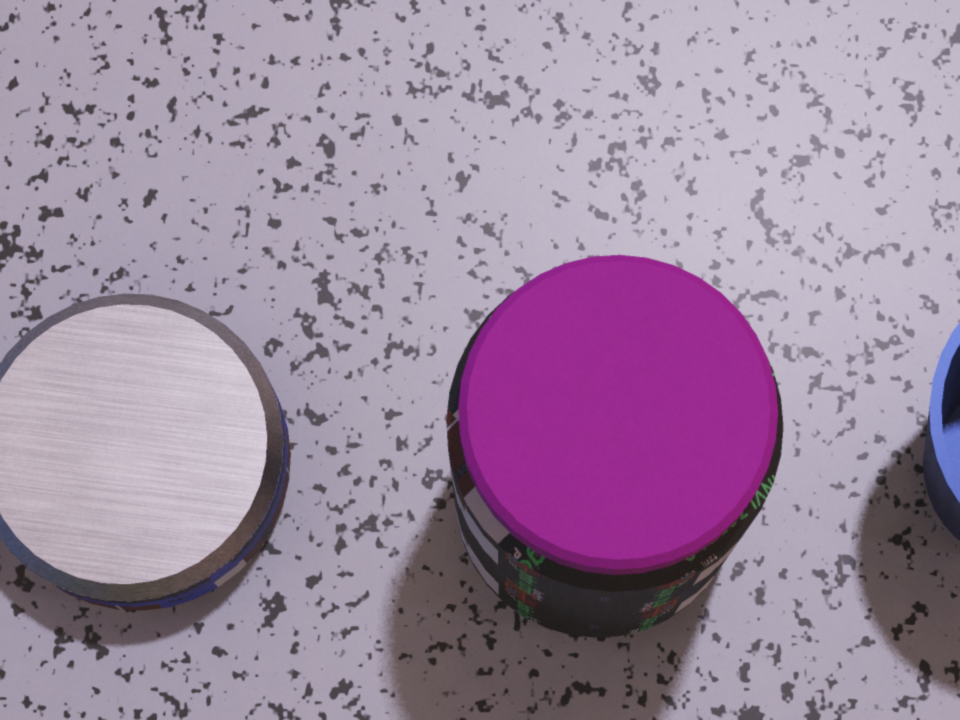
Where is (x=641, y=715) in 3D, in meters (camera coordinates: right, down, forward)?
(0.045, 0.099, 0.729)

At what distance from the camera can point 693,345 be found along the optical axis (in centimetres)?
60.1

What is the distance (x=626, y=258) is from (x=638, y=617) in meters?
0.118

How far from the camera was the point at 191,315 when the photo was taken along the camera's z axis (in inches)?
28.24

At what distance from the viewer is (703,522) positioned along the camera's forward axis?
0.593m

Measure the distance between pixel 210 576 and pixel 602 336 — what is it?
0.526 ft

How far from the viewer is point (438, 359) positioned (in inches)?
29.48

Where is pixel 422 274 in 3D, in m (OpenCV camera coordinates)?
(-0.017, -0.025, 0.754)

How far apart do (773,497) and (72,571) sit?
0.197 m

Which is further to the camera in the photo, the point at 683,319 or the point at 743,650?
the point at 743,650

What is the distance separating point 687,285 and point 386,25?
0.198m

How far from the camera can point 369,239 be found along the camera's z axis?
2.480ft

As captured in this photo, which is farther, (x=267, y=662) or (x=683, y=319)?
(x=267, y=662)

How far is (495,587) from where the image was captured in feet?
2.338

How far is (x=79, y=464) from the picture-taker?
2.324 ft

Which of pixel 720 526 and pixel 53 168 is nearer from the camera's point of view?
pixel 720 526

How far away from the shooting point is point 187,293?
75.3 cm
